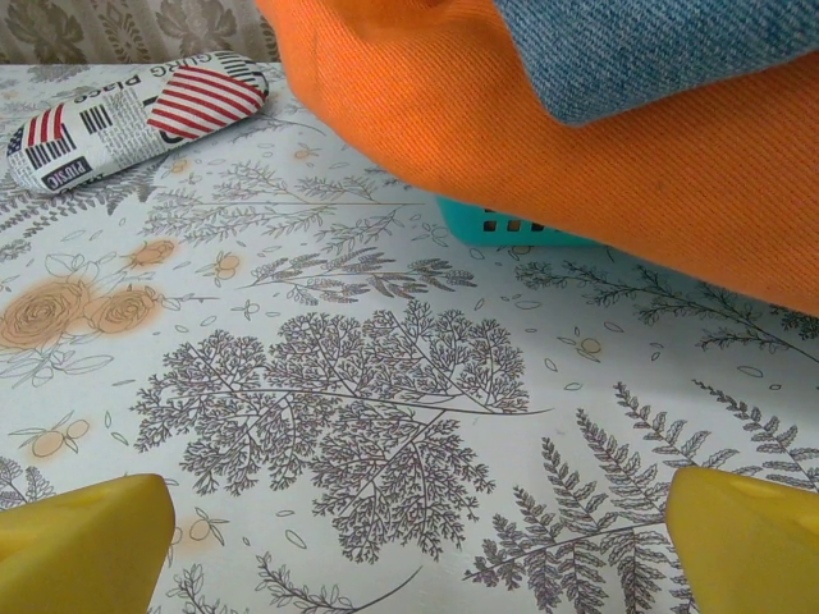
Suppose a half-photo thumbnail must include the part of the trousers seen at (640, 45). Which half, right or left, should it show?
right
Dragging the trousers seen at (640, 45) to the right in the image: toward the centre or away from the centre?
away from the centre
